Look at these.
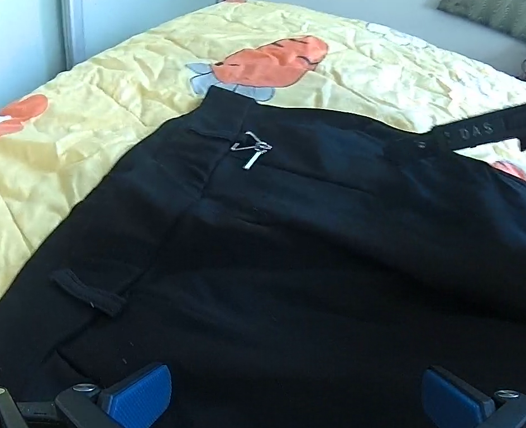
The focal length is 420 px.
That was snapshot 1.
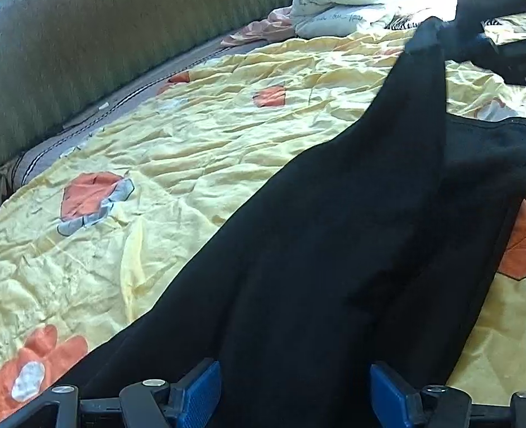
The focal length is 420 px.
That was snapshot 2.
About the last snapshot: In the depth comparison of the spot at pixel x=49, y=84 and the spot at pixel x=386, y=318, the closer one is the spot at pixel x=386, y=318.
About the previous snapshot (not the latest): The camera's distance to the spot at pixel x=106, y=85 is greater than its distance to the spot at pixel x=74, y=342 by 190 millimetres.
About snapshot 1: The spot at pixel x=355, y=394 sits 149 millimetres from the camera.
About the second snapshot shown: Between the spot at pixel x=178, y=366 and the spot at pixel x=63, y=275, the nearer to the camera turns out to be the spot at pixel x=178, y=366.
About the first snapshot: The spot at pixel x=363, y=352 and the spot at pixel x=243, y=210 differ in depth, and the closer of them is the spot at pixel x=363, y=352.
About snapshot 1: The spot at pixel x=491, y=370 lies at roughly 168 millimetres from the camera.
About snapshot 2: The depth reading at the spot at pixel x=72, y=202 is 477 millimetres.
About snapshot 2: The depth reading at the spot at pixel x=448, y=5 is 837 millimetres.
